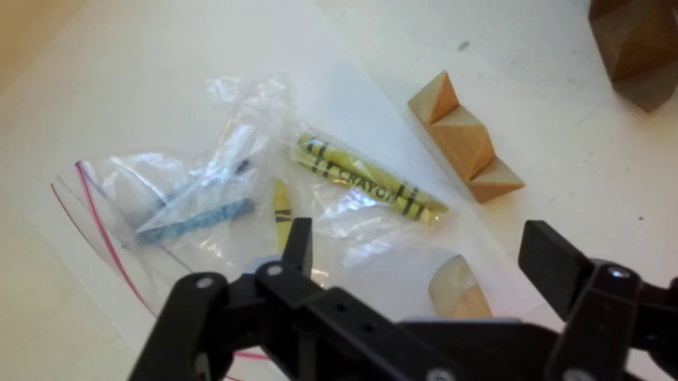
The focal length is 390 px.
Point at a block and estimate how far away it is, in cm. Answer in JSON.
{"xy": [455, 292], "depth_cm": 18.8}
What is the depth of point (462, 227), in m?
0.20
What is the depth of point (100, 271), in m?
0.24
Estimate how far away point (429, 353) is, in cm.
7.4
